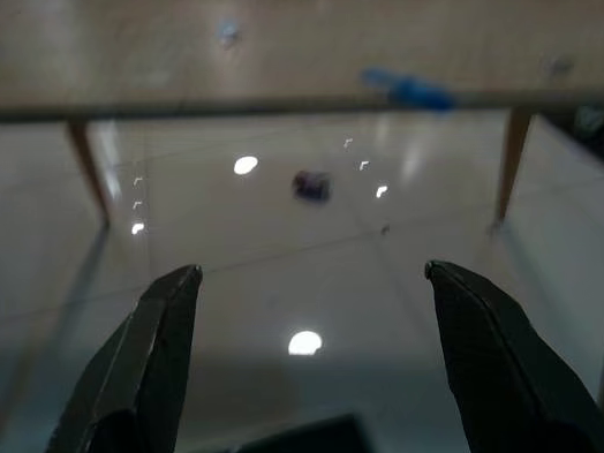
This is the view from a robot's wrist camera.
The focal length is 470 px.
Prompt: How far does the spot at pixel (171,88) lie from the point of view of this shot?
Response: In camera coordinates, the spot at pixel (171,88) has a depth of 15.1 inches.

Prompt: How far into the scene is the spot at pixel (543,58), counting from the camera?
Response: The spot at pixel (543,58) is at a depth of 15.1 inches.

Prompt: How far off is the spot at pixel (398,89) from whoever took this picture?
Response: In this image, the depth of the spot at pixel (398,89) is roughly 14.2 inches.

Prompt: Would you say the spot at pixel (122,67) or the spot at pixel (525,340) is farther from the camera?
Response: Comparing the spot at pixel (525,340) and the spot at pixel (122,67), the more distant object is the spot at pixel (122,67).

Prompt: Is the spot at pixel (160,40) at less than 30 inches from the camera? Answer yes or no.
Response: yes

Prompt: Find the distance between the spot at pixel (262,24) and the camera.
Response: The z-distance from the camera to the spot at pixel (262,24) is 19.6 inches.

